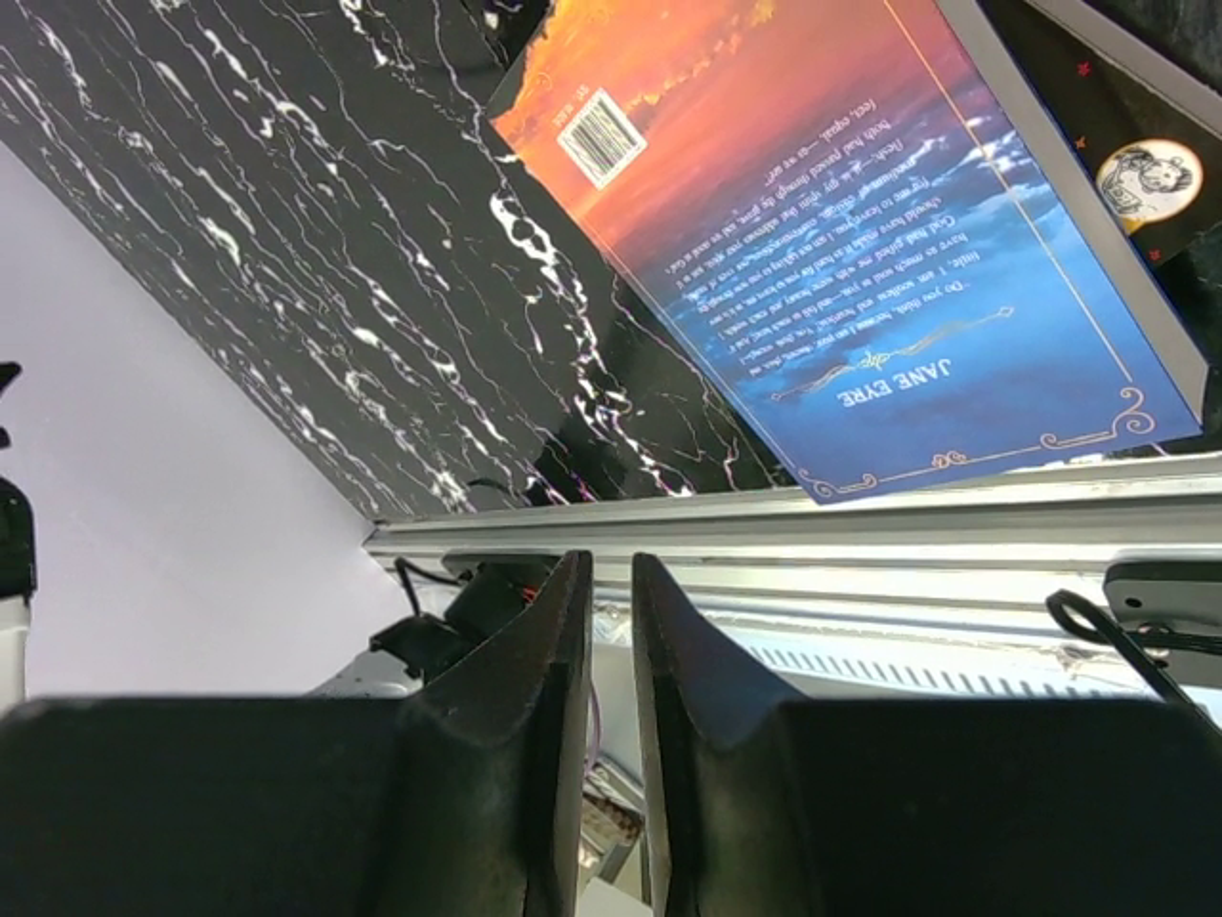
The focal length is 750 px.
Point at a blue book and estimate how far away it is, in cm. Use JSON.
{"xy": [808, 180], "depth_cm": 22.1}
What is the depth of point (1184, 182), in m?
0.19
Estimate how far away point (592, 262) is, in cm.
36.0
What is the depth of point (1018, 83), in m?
0.19
